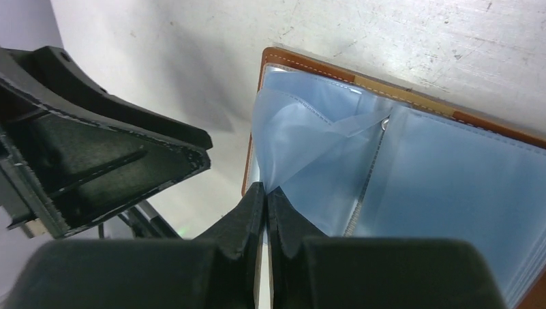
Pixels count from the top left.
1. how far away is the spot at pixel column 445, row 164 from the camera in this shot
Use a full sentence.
From where the picture was taken, the spot at pixel column 445, row 164 is about 120 millimeters away.
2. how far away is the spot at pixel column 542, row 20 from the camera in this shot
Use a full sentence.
From where the picture was taken, the spot at pixel column 542, row 20 is about 91 millimeters away.
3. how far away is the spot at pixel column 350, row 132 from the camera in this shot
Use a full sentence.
From where the picture was taken, the spot at pixel column 350, row 132 is about 137 millimeters away.
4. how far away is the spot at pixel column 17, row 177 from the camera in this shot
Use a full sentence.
From where the picture was taken, the spot at pixel column 17, row 177 is about 138 millimeters away.
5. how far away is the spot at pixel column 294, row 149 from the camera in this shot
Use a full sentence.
From where the picture was taken, the spot at pixel column 294, row 149 is about 142 millimeters away.
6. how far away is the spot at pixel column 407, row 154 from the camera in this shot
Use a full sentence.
From where the picture was taken, the spot at pixel column 407, row 154 is about 128 millimeters away.
